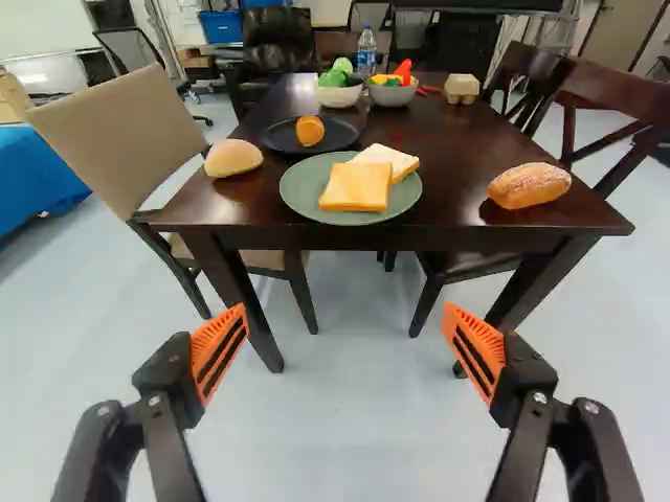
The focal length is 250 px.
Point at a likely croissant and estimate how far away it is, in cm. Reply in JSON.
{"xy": [531, 185], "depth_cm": 39.2}
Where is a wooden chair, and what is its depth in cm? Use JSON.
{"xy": [617, 93], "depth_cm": 59.6}
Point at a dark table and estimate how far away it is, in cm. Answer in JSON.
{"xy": [450, 157], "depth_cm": 56.4}
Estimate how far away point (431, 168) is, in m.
0.527
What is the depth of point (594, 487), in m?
0.077
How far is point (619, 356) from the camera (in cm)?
96.5
